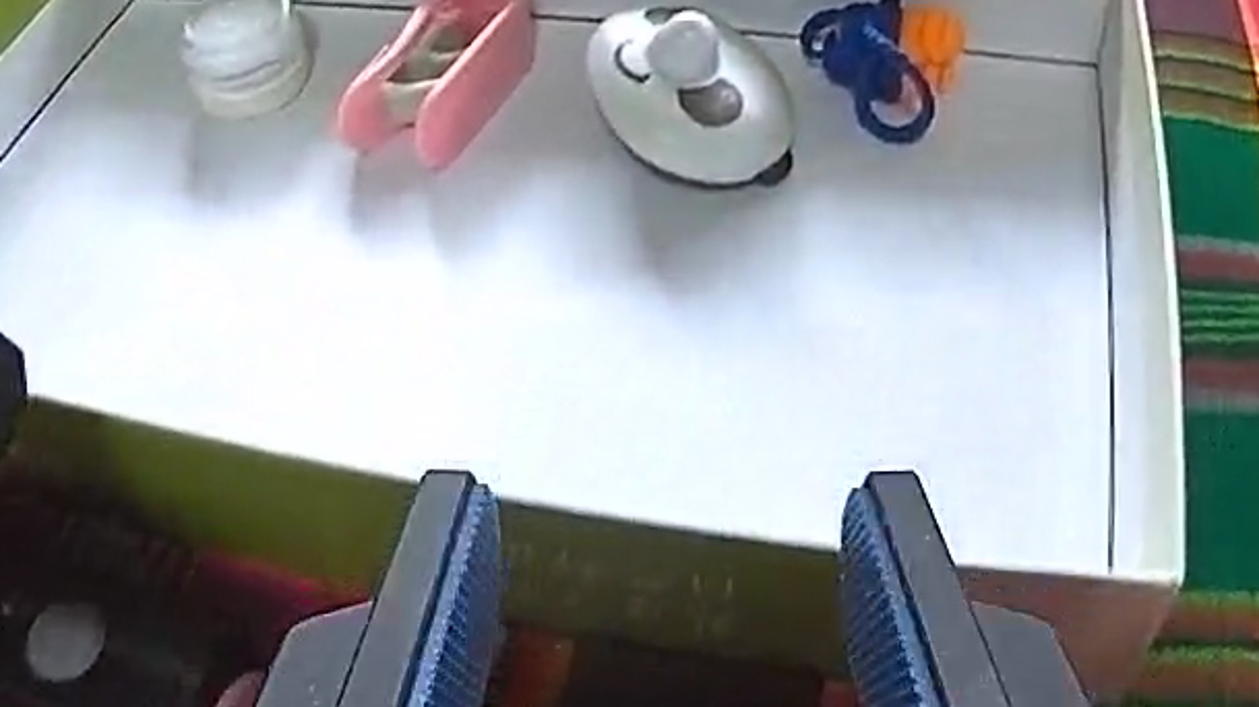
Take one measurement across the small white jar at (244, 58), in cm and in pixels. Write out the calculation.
True size ≈ 2.9 cm
Endpoints: (180, 58), (311, 58)
Apparent size = 311 - 180 = 131 px
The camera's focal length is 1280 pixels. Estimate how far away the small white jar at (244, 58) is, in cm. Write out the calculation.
Distance = focal length * true size / apparent size = 1280 * 2.9 / 131 = 28.3 cm
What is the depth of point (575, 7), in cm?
27.8
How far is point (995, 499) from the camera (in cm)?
18.7
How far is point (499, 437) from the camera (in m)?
0.205
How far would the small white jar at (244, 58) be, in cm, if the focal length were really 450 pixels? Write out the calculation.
Distance = focal length * true size / apparent size = 450 * 2.9 / 131 = 10.0 cm
